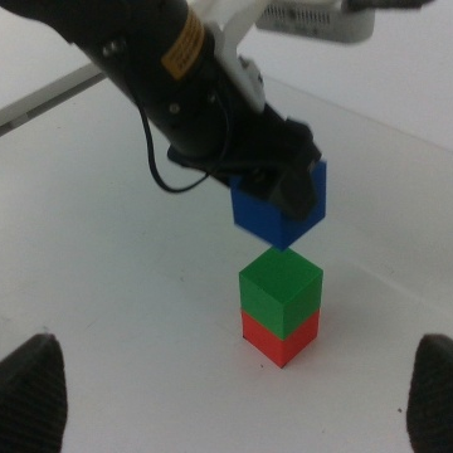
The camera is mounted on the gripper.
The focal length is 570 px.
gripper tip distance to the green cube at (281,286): 0.338 m.
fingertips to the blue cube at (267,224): 0.279 m.
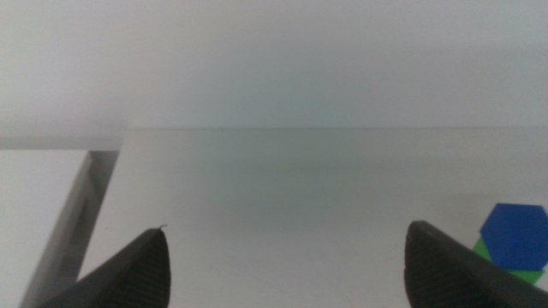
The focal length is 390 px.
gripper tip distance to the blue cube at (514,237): 0.357 m.
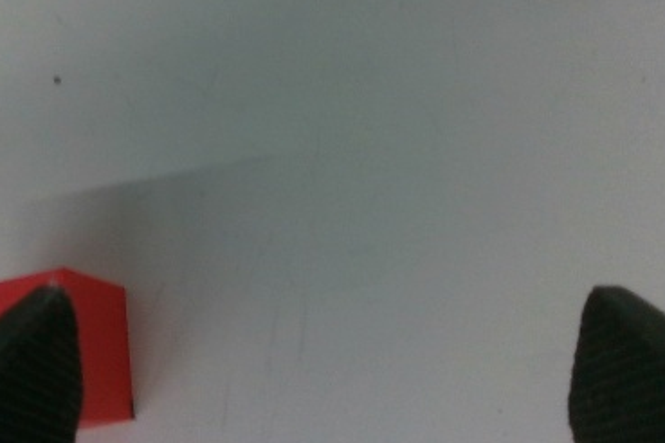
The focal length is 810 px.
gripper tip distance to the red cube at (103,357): 0.187 m.
